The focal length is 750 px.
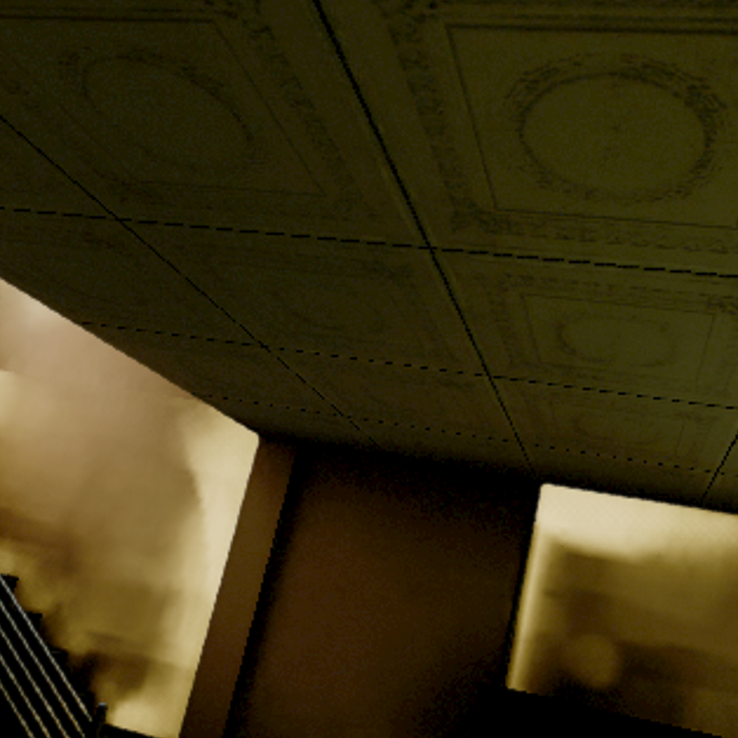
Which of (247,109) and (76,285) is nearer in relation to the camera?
(247,109)

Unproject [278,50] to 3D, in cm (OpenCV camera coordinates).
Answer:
(-16, -59, 154)

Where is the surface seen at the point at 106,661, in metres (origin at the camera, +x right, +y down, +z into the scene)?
(-1.77, 2.03, 5.24)

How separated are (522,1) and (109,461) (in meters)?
5.20

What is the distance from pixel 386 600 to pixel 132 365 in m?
2.72

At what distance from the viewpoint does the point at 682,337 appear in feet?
7.24

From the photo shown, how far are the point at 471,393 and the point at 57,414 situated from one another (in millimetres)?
3985

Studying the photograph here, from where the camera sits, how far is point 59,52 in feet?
5.76

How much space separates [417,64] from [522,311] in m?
1.03

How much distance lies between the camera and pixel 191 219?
7.71ft

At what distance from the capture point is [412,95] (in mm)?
1542

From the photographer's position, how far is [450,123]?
1588 millimetres

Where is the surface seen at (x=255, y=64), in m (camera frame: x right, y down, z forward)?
(-0.21, -0.58, 1.60)

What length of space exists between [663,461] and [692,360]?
1361 mm

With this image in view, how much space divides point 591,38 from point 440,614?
3.97 meters

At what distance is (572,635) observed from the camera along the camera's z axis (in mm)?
4327

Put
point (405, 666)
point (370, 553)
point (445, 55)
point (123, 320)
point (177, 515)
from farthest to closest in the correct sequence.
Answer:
point (177, 515) > point (370, 553) > point (405, 666) > point (123, 320) > point (445, 55)

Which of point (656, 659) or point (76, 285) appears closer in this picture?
point (76, 285)

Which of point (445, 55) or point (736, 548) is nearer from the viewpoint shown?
point (445, 55)

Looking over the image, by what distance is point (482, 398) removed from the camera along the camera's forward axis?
10.8 ft

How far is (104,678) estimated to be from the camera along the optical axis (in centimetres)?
520

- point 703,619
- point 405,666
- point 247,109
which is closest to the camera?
point 247,109

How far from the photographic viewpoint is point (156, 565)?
539 centimetres
